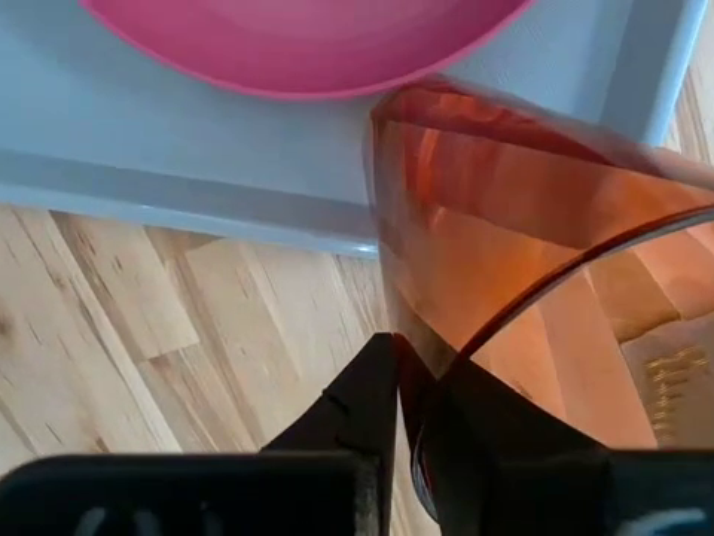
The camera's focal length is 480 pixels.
How far from the camera would you say the surface at (296, 285) is?
26.0 cm
How far from the camera would you say the surface at (383, 445) is?
6.1 cm
How far from the camera would you say the surface at (396, 63) is?
20.9 cm
How far from the camera would you say the surface at (136, 384) is?
28.2 cm
How far from the camera would you say the surface at (2, 401) is?
29.0 cm
How far from the camera would you say the surface at (610, 97) is?
22.6 cm
Measure the surface at (2, 401) to the surface at (396, 63), straight line.
29.8 cm
Depth of the surface at (711, 69) from the viewer?
22.3 cm
